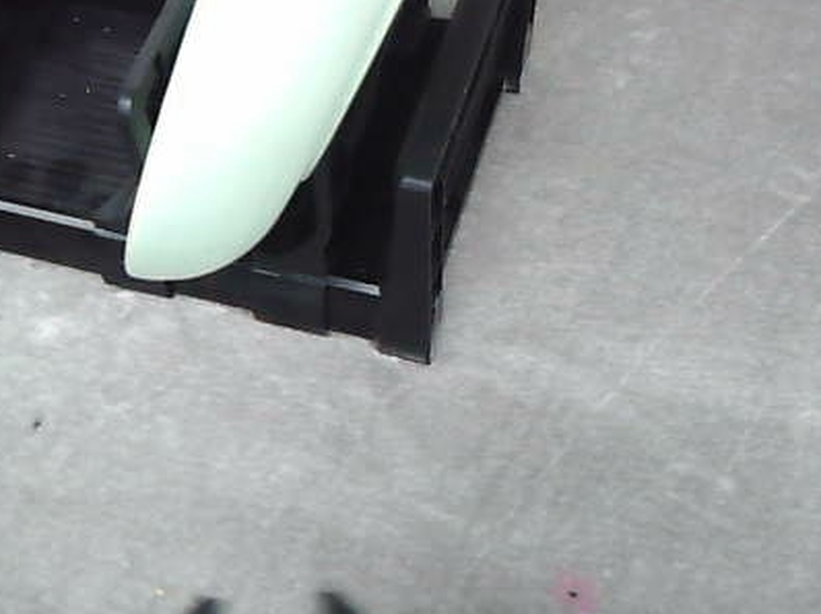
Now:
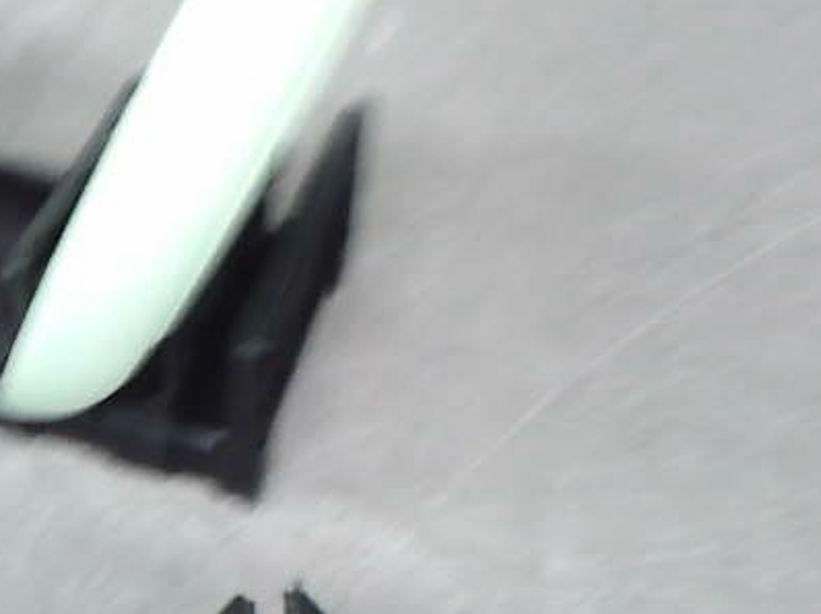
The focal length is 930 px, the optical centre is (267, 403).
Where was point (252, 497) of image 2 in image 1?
[426, 350]
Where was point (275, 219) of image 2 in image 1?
[437, 6]
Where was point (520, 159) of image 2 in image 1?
out of view
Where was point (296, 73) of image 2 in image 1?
out of view
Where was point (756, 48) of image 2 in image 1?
out of view
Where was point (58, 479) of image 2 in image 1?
[206, 337]
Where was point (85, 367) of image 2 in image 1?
[231, 218]
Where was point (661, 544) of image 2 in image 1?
out of view
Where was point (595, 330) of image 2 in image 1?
out of view
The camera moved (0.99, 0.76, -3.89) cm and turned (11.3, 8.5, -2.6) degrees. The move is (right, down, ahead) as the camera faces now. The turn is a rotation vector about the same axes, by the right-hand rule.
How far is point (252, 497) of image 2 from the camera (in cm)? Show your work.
In image 1: (426, 350)
Lens distortion: small
With the camera's turn undone = (426, 350) rotated by (-11.3, -8.5, 2.6) degrees = (285, 538)
Disparity in y = 538 - 497 = 41 px
Pixels from centre = 538 - 403 = 135 px
Depth = (focal length × move down - pixels from centre × move ahead) / disparity = (930 × 0.76 - 135 × (-3.89)) / 41 = (706.8 - (-525.15)) / 41 = 1231.95 / 41 = 30.0 cm
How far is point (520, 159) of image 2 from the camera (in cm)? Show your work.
In image 1: out of view, so can't triangulate
Depth by eye ≈ 42.5 cm
